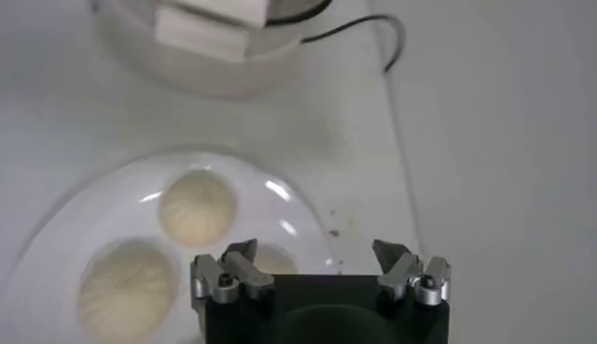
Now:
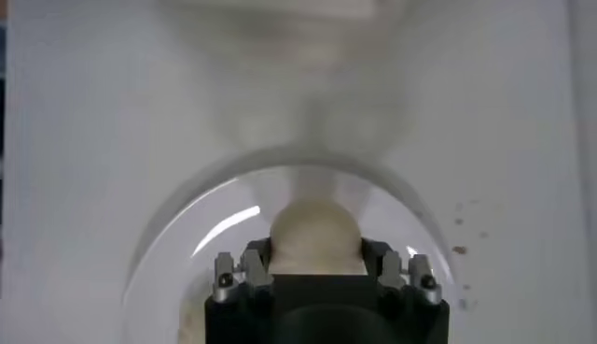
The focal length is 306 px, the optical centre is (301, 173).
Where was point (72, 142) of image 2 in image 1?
[23, 91]
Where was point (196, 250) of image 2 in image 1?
[139, 199]
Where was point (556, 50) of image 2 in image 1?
[428, 82]
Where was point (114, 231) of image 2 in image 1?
[53, 176]
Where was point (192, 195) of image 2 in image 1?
[141, 151]
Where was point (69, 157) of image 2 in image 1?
[16, 103]
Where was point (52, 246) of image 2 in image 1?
out of view
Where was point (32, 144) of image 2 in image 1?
out of view
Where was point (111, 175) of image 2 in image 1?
[60, 125]
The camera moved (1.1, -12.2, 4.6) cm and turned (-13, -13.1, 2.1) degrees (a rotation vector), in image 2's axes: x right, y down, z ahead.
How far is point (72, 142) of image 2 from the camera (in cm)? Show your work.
In image 1: (23, 91)
Lens distortion: small
Corrected for the turn = (23, 91) rotated by (13, 13.1, -2.1) degrees = (111, 40)
Parallax in y = 40 − 142 = -102 px
Pixels from centre = 40 − 173 = -133 px
Depth = (focal length × move down − pixels from centre × move ahead) ÷ parallax = (306 × (-12.2) − (-133) × 4.6) ÷ (-102) = (-3733.2 − (-611.8)) ÷ (-102) = -3121.4 ÷ (-102) = 30.6 cm
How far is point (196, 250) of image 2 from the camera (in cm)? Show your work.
In image 1: (139, 199)
Lens distortion: small
Corrected for the turn = (139, 199) rotated by (13, 13.1, -2.1) degrees = (220, 134)
Parallax in y = 134 − 250 = -116 px
Pixels from centre = 134 − 173 = -39 px
Depth = (focal length × move down − pixels from centre × move ahead) ÷ parallax = (306 × (-12.2) − (-39) × 4.6) ÷ (-116) = (-3733.2 − (-179.4)) ÷ (-116) = -3553.8 ÷ (-116) = 30.6 cm
